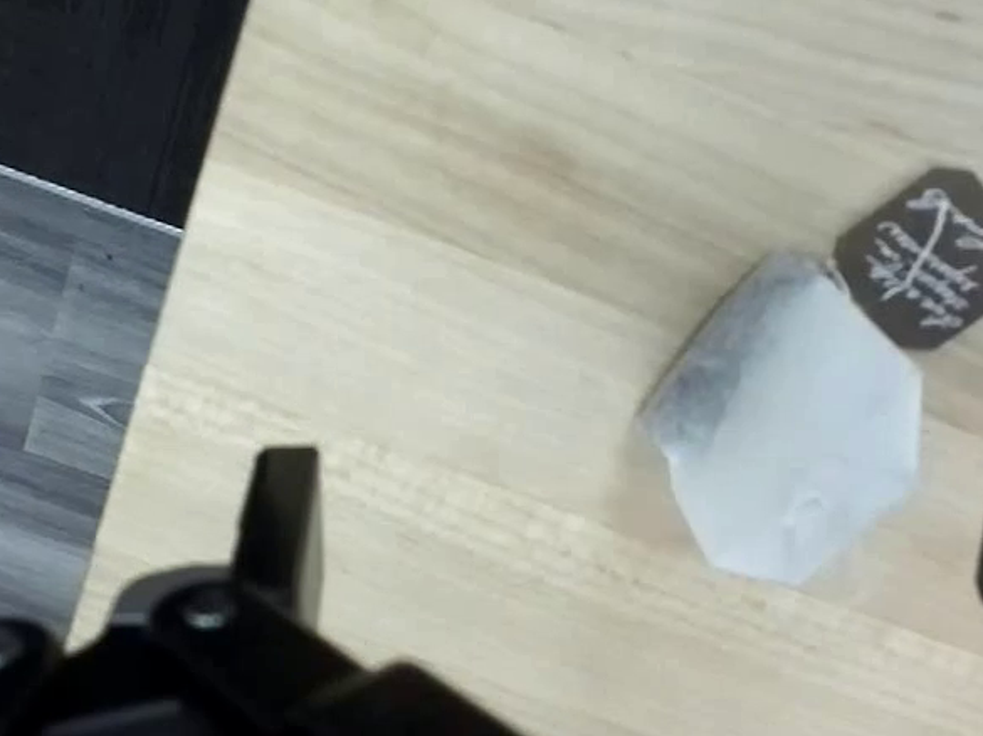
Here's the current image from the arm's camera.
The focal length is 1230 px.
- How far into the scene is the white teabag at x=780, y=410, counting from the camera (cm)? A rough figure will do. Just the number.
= 19
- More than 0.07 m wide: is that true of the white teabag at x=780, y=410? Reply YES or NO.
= NO.
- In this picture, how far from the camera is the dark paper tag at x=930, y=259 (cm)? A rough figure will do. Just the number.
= 22
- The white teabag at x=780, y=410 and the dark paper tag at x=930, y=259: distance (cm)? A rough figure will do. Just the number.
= 5
